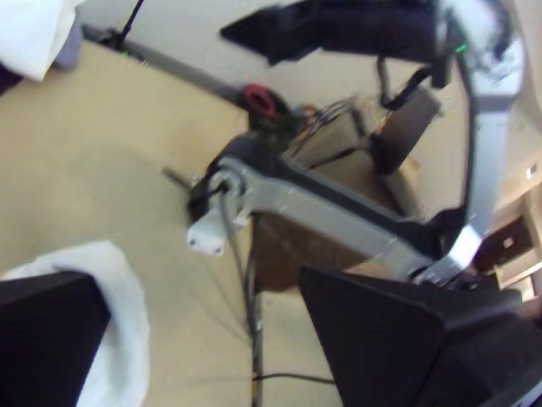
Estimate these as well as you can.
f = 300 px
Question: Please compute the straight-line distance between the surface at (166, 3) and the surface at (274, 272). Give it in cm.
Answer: Just about 174.9 centimeters.

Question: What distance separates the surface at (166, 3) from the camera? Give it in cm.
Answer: About 143.7 centimeters from the camera.

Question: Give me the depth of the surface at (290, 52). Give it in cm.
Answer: It's 22.4 centimeters away.

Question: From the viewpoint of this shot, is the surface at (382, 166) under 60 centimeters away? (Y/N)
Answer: N

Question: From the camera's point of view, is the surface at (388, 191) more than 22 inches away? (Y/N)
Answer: Y

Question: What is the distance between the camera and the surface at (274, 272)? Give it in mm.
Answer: Its depth is about 456 millimeters.

